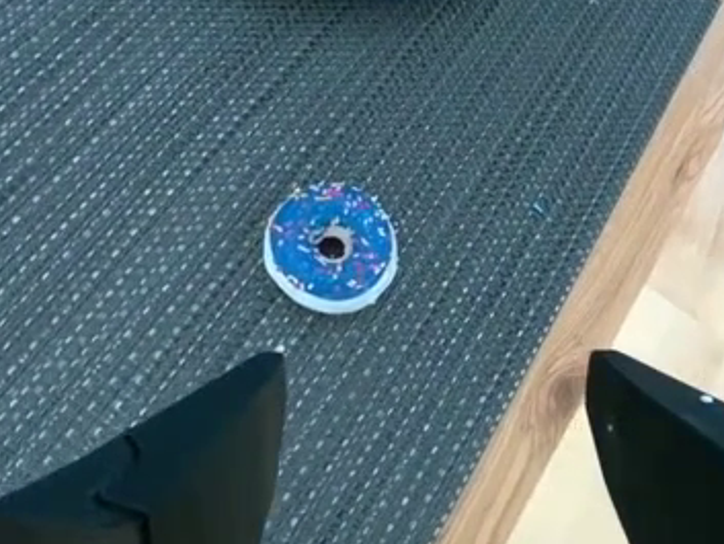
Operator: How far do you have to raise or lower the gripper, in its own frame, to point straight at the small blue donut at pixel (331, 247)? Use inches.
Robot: Down by 0.9in.
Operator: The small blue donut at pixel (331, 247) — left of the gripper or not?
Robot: Yes.
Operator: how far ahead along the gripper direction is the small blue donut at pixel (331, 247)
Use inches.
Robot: 5.7in.
